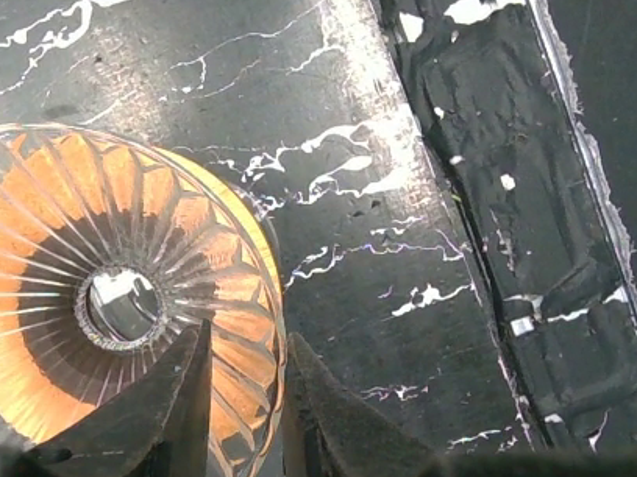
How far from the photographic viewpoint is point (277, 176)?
1.056ft

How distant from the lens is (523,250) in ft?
1.09

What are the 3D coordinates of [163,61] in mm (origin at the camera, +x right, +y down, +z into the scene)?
(-81, -92, 317)

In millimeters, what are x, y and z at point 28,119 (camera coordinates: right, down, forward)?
(-154, -64, 314)

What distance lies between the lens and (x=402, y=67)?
324 millimetres

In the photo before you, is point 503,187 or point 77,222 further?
point 503,187

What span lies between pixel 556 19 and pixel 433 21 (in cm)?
6.1

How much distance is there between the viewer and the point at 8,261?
17.3 cm

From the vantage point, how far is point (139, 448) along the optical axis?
0.07m

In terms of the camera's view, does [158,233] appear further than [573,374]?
No

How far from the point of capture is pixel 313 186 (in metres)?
0.32

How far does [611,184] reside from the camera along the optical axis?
0.33 metres

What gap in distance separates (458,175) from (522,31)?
78 millimetres

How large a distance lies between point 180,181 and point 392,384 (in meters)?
0.20

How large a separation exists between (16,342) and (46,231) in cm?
3.6

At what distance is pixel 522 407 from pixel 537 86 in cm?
16.8

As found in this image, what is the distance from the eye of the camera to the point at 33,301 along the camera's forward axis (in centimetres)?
17.7

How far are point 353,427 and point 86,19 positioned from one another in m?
0.30

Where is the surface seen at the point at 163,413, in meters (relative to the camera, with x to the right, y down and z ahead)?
(-0.023, 0.026, 0.089)

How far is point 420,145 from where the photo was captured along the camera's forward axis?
0.33 metres

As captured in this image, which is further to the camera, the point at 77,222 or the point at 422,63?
the point at 422,63
